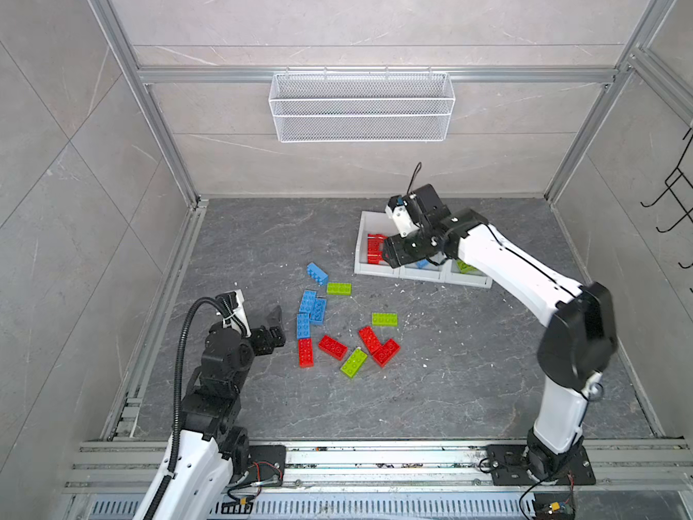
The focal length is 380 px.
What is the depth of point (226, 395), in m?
0.614
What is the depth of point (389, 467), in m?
0.764
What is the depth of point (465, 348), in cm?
91.1
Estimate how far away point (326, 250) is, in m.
1.097
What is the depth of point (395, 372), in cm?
87.5
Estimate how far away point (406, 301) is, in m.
0.996
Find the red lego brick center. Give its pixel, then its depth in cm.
(367, 335), 91.1 cm
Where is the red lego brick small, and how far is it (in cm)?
(335, 348), 89.1 cm
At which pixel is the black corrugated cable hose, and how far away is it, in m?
(211, 299), 0.626 m
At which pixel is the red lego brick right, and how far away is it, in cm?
(386, 351), 88.7 cm
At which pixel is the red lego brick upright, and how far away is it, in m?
(306, 348), 0.894 m
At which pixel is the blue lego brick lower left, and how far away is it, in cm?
(304, 318), 93.9 cm
